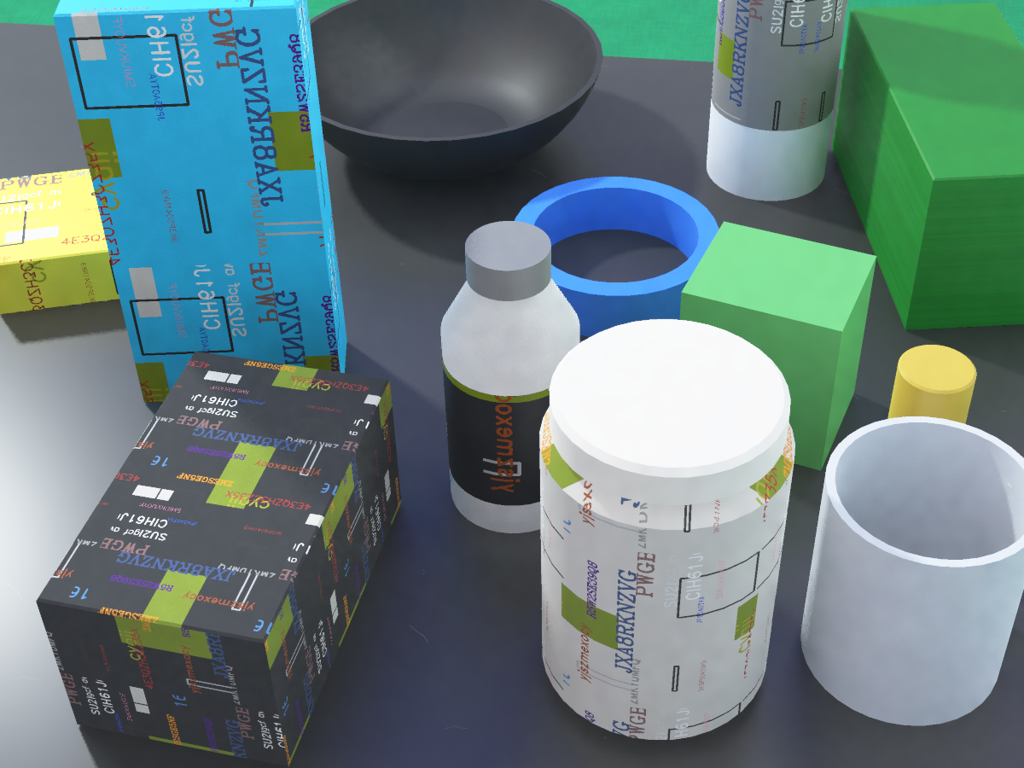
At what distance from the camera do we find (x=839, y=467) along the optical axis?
50.2 centimetres

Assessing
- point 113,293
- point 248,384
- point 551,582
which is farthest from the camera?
point 113,293

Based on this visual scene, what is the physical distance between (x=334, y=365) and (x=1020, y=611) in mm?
288

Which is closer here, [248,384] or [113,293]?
[248,384]

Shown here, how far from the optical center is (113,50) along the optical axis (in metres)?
0.539

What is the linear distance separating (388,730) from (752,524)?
0.152m

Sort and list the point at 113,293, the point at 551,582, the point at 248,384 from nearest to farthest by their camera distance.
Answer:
the point at 551,582 → the point at 248,384 → the point at 113,293

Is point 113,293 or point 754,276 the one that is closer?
point 754,276

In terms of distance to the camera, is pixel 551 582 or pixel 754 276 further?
pixel 754 276

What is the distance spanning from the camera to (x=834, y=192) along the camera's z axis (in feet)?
2.488

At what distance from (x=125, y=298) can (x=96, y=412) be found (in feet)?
0.199

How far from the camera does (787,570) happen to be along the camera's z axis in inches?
22.27

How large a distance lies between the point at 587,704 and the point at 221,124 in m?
0.248

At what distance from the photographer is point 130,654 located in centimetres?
48.3

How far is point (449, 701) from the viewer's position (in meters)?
0.523

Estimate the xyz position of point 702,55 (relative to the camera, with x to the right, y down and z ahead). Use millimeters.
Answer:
(277, -476, 2198)

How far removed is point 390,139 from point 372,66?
0.429 feet

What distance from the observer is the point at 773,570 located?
18.78 inches

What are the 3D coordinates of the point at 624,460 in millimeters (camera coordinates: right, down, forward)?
(32, 22, 431)

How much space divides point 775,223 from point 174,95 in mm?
314

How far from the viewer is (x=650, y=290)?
2.164 ft

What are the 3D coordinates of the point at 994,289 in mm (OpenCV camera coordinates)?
(210, -41, 660)

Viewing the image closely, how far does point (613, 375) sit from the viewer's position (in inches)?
18.09
